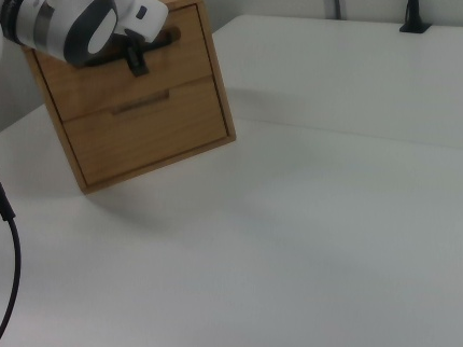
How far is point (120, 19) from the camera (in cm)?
100.4
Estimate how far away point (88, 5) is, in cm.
89.8
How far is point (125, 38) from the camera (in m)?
1.074
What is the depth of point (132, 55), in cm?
111.1
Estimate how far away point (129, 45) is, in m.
1.102
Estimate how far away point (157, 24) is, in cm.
102.4
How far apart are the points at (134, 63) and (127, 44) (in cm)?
3.2
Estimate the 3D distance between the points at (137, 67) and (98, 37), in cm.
19.4
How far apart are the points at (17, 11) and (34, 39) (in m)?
0.042
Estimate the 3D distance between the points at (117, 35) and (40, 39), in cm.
17.5
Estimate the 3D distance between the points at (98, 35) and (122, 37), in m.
0.150
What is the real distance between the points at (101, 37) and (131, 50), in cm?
17.9
